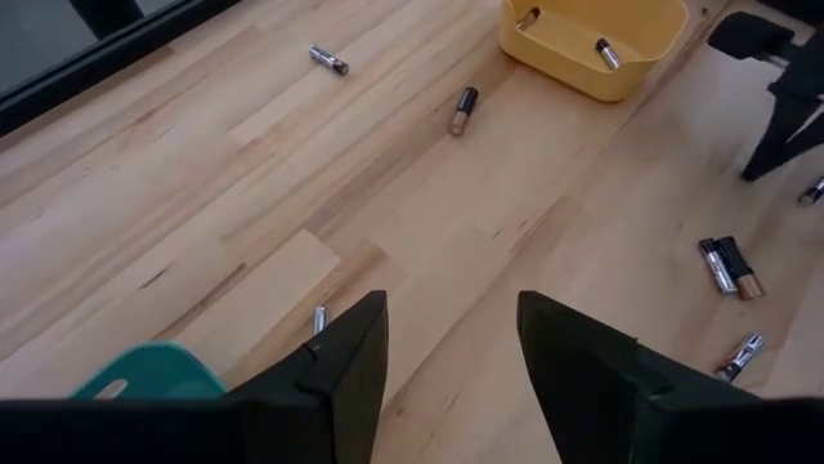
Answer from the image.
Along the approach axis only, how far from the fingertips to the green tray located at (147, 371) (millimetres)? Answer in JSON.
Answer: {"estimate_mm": 98}
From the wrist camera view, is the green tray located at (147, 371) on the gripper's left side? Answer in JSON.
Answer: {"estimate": true}
